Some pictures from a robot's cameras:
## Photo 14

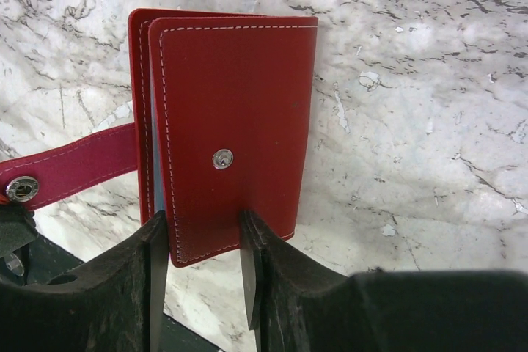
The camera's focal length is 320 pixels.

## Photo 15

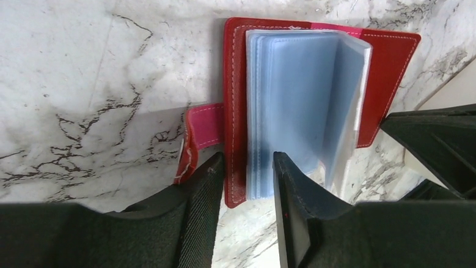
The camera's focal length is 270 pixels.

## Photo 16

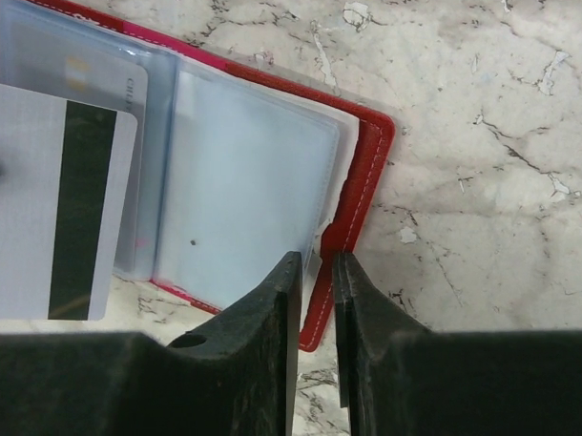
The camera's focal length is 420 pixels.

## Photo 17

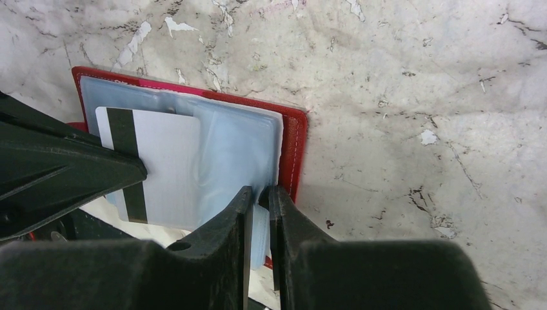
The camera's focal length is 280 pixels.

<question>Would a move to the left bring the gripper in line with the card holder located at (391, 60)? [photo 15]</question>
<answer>No.</answer>
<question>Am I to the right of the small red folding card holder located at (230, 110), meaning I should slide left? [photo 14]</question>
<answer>No.</answer>
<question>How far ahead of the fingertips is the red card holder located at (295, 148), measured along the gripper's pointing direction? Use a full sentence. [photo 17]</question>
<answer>Looking down the gripper's axis, the fingertips are behind the red card holder located at (295, 148) by 10 millimeters.</answer>
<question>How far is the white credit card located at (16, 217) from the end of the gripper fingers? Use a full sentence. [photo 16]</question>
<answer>The straight-line distance between the gripper tips and the white credit card located at (16, 217) is 97 millimeters.</answer>
